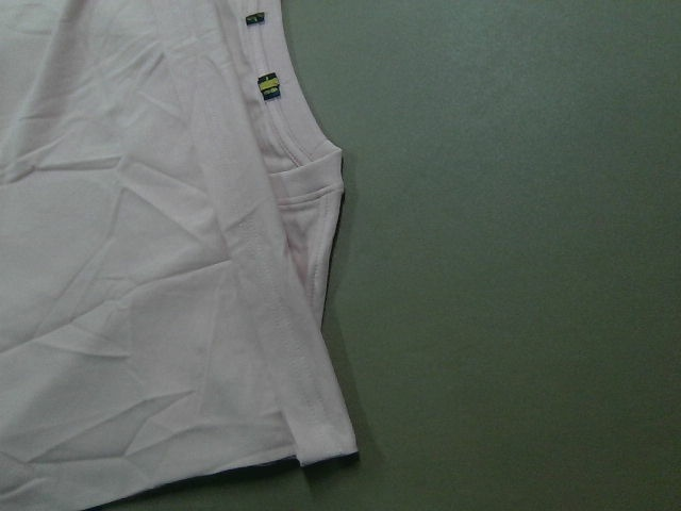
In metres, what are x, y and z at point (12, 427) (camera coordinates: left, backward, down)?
(0.201, -0.298, 0.106)

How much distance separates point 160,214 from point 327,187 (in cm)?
10.7

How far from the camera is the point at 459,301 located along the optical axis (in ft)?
0.807

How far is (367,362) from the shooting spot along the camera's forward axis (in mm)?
253

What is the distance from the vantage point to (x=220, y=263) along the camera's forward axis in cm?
28.3

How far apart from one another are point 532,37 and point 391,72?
7.6cm

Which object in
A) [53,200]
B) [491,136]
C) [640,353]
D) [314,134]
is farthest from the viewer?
[53,200]

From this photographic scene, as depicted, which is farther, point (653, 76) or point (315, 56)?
point (315, 56)

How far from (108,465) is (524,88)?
308 millimetres

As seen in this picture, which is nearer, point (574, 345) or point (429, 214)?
point (574, 345)

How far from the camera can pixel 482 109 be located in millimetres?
260

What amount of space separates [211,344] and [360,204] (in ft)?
0.374

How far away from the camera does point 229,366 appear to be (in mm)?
271

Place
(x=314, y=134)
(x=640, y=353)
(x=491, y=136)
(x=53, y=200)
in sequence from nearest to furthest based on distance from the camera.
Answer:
(x=640, y=353) → (x=491, y=136) → (x=314, y=134) → (x=53, y=200)

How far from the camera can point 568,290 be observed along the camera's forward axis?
234 millimetres

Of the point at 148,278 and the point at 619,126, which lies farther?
the point at 148,278

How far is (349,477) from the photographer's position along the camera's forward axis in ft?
0.803

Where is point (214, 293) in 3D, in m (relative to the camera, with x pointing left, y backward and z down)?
(0.073, -0.282, 0.023)

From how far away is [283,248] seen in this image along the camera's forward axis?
269 mm

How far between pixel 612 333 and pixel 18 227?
36.0 cm

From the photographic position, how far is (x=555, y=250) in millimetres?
238

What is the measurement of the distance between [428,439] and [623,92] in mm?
196

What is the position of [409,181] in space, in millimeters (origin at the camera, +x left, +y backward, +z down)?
(-36, -264, -39)
